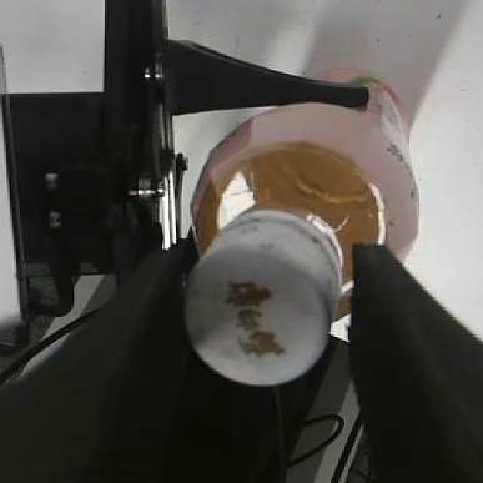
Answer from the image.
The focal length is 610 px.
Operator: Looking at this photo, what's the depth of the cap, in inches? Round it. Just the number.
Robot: 4
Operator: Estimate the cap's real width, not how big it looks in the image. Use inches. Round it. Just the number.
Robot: 1
